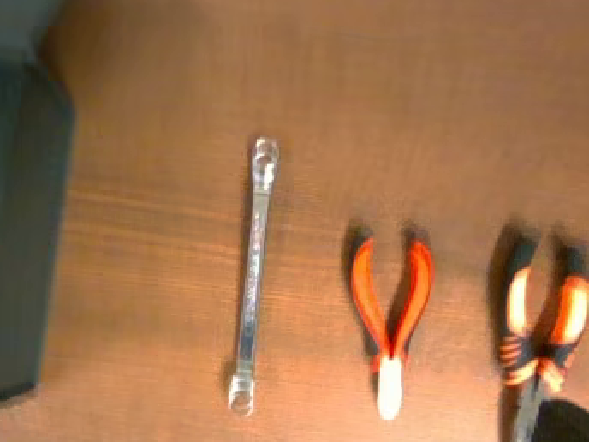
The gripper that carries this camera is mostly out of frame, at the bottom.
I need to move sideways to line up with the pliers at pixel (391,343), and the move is 8 cm to the right.
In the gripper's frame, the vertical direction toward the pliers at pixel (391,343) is down.
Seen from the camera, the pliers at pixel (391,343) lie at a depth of 35 cm.
